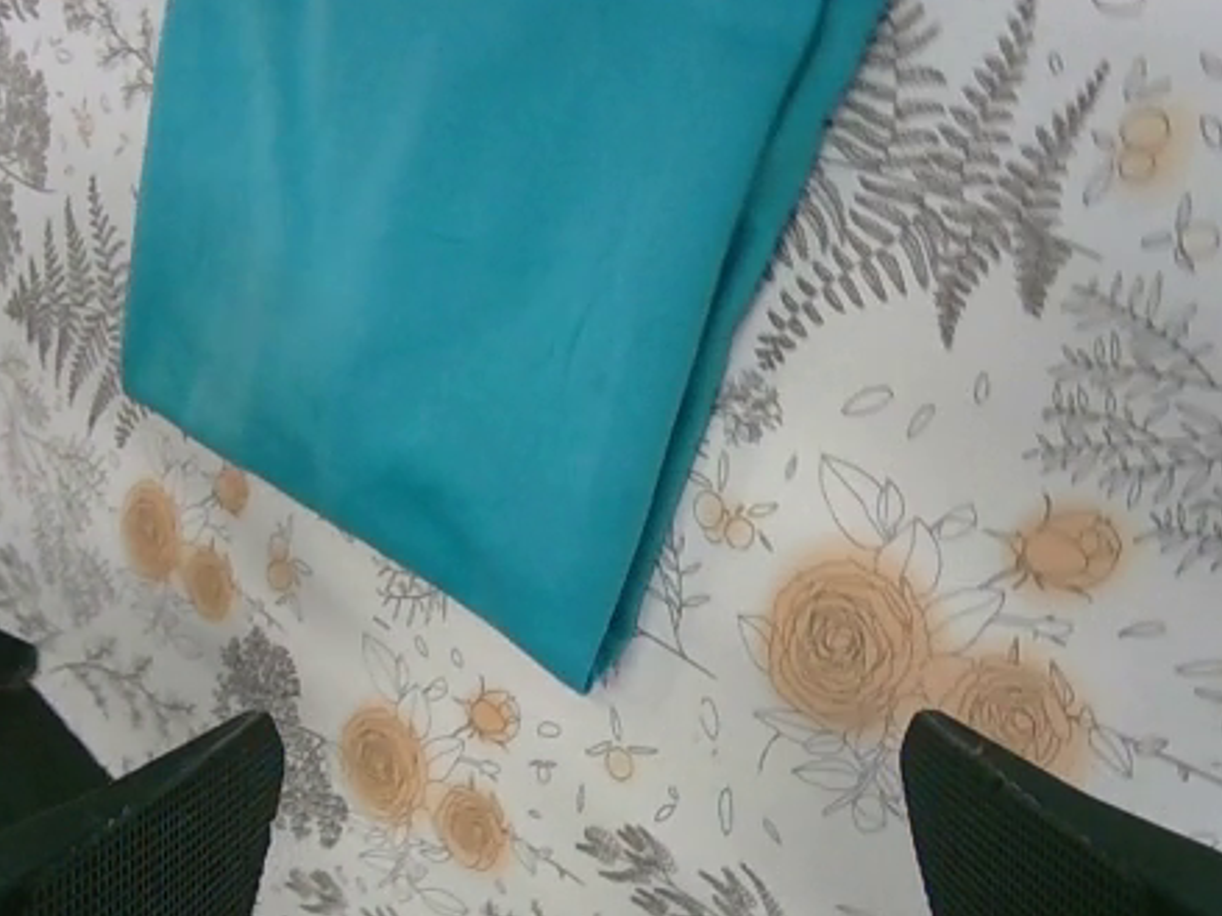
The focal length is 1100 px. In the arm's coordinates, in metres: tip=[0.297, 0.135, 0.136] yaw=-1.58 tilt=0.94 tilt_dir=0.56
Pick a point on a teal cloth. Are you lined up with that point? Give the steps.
Teal cloth: pixel (477, 171)
Where the gripper would land if it went straight down: (927, 624)
Error right in the image: about -0.112 m
Error up in the image: about 0.111 m
Image right, in the arm's axes = (cos(yaw), sin(yaw)) = (cos(-1.58), sin(-1.58)) = (-0.009, -1.000)
Image up, in the arm's axes = (-sin(yaw), cos(yaw)) = (1.000, -0.009)
Move = error right * image right + error up * image up = -0.112 * (-0.009, -1.000) + 0.111 * (1.000, -0.009) = (0.112, 0.111) m
New position = tip + move = (0.297, 0.135) + (0.112, 0.111) = (0.409, 0.246) m
Length of the move = sqrt(0.112^2 + 0.111^2) = 0.158 m
Lined up (within 0.02 m)? 0.158 >= 0.02, so no
